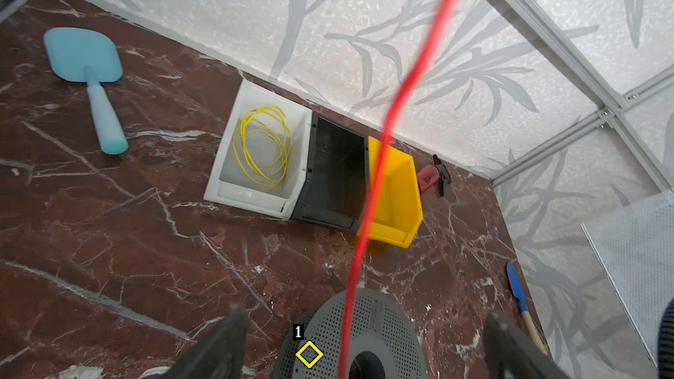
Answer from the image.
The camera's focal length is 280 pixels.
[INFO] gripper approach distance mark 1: 134 millimetres
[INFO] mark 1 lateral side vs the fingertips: left
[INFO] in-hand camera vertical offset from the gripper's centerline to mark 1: 233 millimetres down
